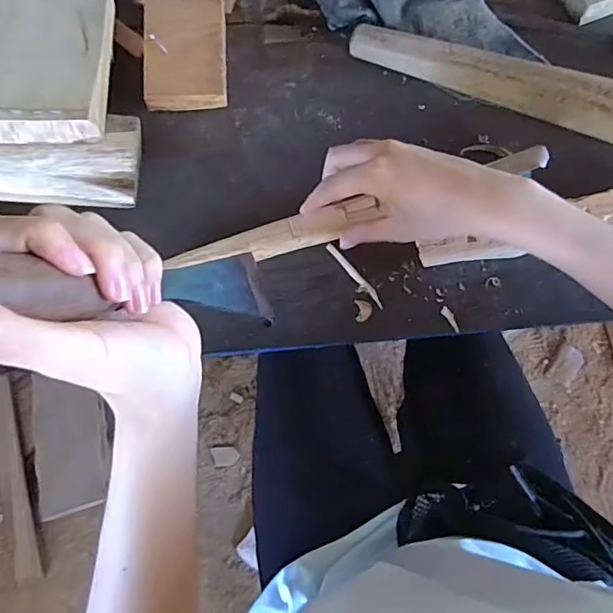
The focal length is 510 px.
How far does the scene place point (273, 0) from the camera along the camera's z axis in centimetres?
49.0

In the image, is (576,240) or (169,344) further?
(576,240)

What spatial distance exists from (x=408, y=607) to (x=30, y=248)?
26.4 centimetres

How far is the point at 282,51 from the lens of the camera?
0.465 m

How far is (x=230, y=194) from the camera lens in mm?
429

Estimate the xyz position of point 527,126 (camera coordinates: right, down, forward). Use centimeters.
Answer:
(19.4, -15.9, 40.9)

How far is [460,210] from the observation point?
313 millimetres

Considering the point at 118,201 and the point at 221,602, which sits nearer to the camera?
the point at 118,201

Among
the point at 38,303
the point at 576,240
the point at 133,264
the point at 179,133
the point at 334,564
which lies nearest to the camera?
the point at 38,303

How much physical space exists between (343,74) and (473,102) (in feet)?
0.403

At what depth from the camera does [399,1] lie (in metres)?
0.443

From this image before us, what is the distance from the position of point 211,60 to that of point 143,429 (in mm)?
339

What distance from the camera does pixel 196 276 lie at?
0.313 meters

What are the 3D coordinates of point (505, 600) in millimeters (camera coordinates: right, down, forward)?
(107, 154, 274)

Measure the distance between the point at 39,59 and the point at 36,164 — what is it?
8.3 cm

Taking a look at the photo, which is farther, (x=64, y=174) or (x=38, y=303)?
(x=64, y=174)

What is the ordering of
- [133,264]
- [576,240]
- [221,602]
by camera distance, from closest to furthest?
[133,264], [576,240], [221,602]

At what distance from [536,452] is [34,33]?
638mm

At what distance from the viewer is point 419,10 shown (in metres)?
0.438

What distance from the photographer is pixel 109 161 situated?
1.309ft

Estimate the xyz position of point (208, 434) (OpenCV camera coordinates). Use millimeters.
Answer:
(-190, 250, 1102)

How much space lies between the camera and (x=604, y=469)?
1030 mm

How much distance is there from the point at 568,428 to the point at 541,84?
2.932ft
